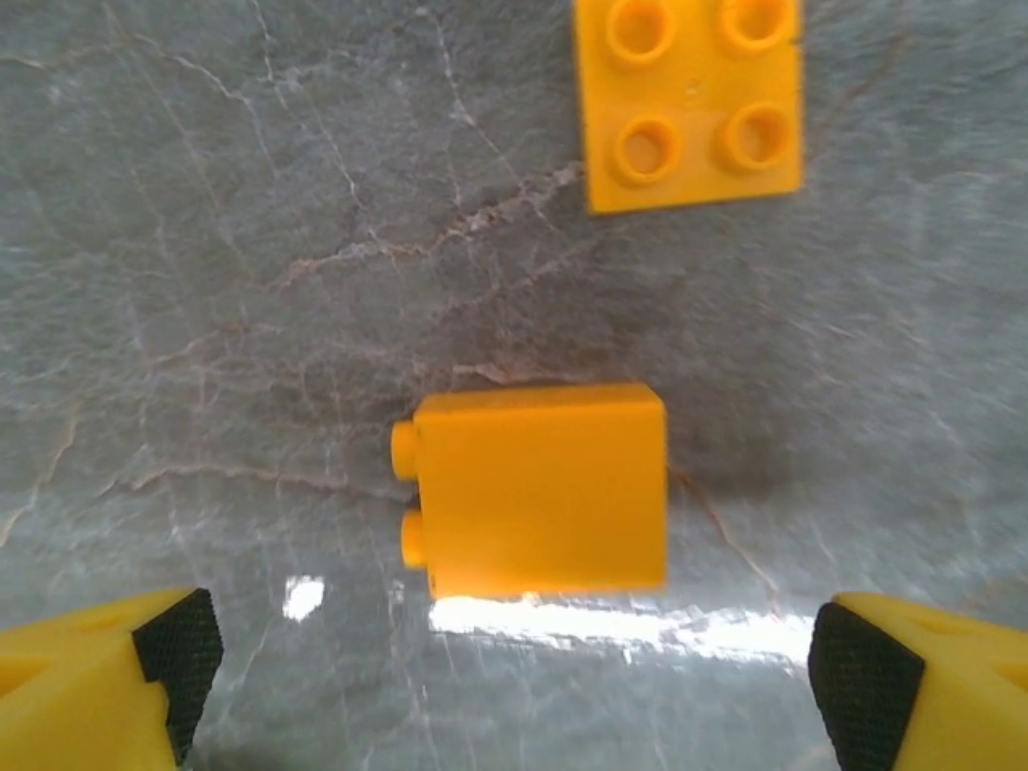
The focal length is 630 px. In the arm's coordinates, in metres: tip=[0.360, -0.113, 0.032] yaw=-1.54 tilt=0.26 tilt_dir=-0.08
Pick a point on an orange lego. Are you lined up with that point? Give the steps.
Orange lego: at (538, 490)
Where the gripper would land: (513, 595)
Error right in the picture ~ 0.005 m
Error up in the picture ~ 0.018 m
Picture right, in the arm's axes = (cos(yaw), sin(yaw)) = (cos(-1.54), sin(-1.54)) = (0.031, -1.000)
Picture up, in the arm's axes = (-sin(yaw), cos(yaw)) = (1.000, 0.031)
Move = error right * picture right + error up * picture up = 0.005 * (0.031, -1.000) + 0.018 * (1.000, 0.031) = (0.018, -0.004) m
Goal = tip + move = (0.360, -0.113) + (0.018, -0.004) = (0.378, -0.117) m
Distance to move = sqrt(0.018**2 + (-0.004)**2) = 0.018 m
Lined up (within 0.02 m)? 0.018 < 0.02, so yes
